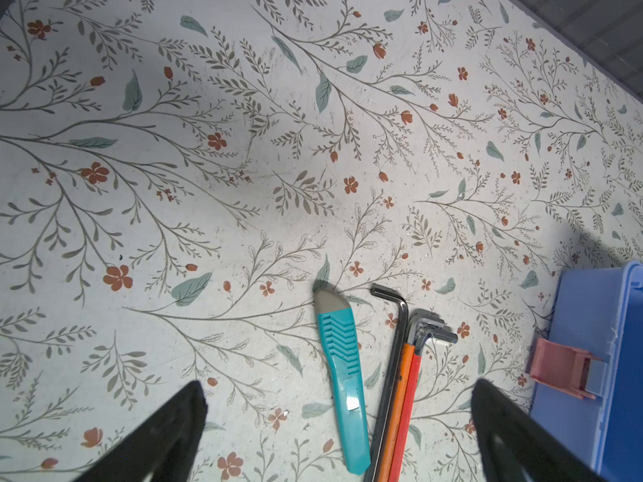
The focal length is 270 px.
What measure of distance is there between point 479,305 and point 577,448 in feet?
0.507

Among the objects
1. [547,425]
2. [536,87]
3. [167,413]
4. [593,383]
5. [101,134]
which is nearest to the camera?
[167,413]

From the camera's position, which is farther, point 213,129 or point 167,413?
point 213,129

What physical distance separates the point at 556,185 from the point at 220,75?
0.440 metres

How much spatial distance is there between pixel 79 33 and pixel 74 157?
0.093 meters

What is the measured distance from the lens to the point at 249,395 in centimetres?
23.1

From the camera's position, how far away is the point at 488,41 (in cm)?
34.9

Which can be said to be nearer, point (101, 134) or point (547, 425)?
point (101, 134)

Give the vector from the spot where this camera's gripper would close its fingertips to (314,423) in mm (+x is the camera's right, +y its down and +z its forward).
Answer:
(-11, 102, 150)

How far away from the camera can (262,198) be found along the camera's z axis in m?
0.250

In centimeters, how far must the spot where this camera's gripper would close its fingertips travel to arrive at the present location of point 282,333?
15.7

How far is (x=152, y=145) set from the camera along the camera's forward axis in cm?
22.9

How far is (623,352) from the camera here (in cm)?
35.7

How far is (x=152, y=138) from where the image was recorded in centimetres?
23.0

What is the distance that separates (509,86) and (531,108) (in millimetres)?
46

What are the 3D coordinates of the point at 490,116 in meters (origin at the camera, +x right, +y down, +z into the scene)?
(0.219, -0.150, 0.338)

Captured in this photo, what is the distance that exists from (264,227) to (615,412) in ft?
1.709

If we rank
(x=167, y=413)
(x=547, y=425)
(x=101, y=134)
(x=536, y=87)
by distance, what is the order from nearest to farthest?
1. (x=167, y=413)
2. (x=101, y=134)
3. (x=547, y=425)
4. (x=536, y=87)

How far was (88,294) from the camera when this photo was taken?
209 mm

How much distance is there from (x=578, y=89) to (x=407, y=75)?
315mm

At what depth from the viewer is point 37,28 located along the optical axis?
21.5 centimetres

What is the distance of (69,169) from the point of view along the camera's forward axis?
0.213 meters

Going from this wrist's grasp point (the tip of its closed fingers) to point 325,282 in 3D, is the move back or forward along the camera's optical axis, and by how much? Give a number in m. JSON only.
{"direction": "forward", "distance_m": 0.165}

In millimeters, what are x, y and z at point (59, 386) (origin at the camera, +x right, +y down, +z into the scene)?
(-181, 94, 200)

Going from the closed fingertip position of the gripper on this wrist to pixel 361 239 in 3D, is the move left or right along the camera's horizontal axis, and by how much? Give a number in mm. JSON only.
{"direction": "right", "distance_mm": 36}

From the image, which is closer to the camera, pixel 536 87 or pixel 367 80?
pixel 367 80

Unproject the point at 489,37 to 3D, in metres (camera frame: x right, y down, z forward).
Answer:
(0.225, -0.254, 0.350)
